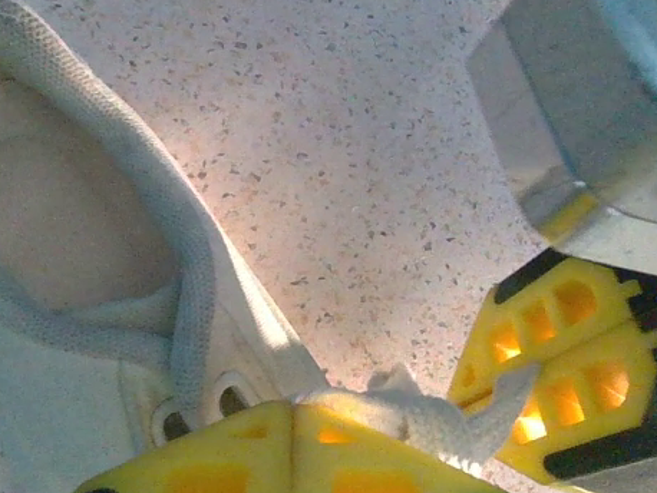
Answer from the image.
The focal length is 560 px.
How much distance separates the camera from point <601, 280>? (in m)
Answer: 0.128 meters
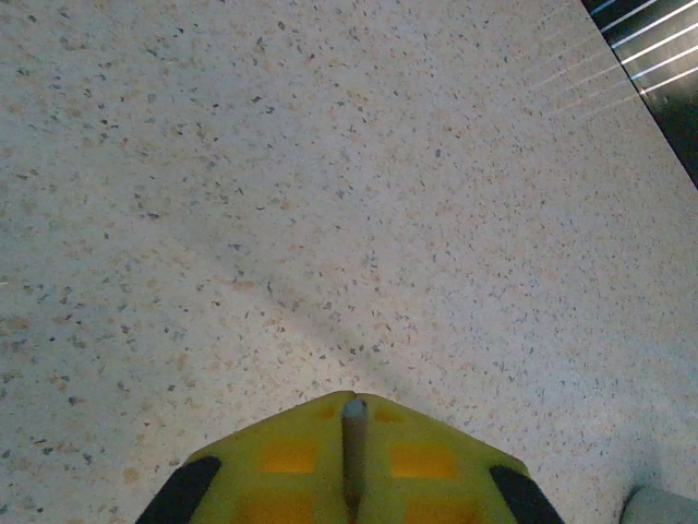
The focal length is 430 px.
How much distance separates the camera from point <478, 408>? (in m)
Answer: 0.217 meters
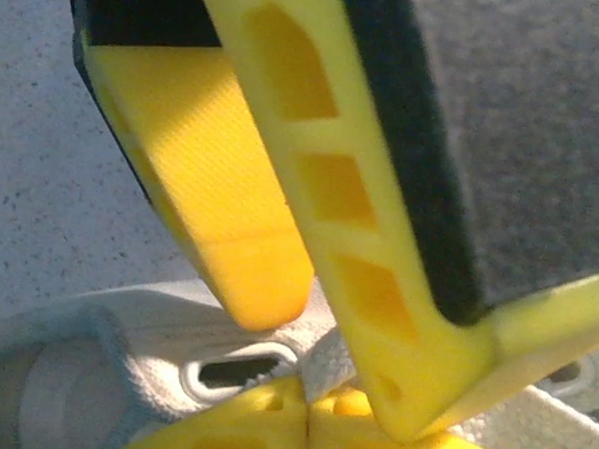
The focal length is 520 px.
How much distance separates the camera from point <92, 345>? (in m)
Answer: 0.140 meters
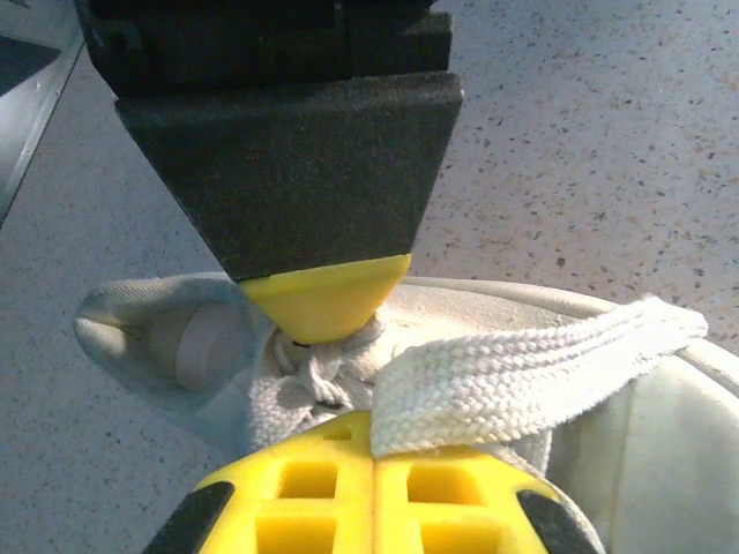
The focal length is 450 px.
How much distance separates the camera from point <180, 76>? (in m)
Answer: 0.070 meters
